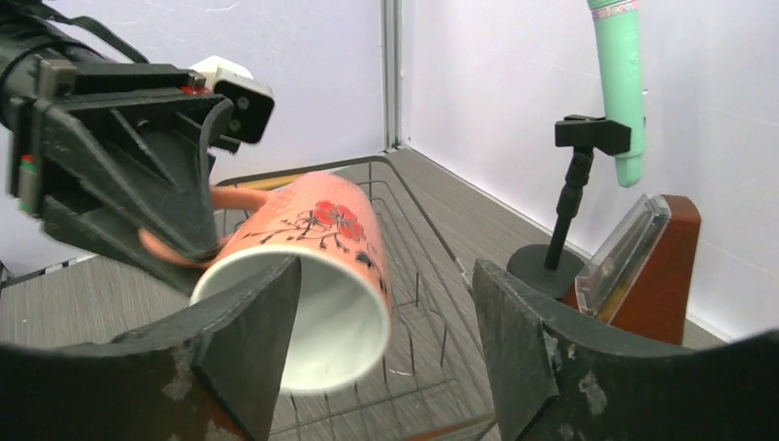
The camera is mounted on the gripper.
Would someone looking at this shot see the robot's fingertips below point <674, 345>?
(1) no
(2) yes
(1)
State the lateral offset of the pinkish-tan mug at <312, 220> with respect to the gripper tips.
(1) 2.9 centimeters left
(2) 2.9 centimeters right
(1)
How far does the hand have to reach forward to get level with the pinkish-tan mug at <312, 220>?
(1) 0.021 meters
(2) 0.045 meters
(1)
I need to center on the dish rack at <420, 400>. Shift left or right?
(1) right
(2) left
(1)
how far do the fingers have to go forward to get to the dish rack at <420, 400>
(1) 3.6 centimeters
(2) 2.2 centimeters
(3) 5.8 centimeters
(1)
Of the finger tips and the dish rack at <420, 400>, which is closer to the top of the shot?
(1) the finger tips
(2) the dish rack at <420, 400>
(1)
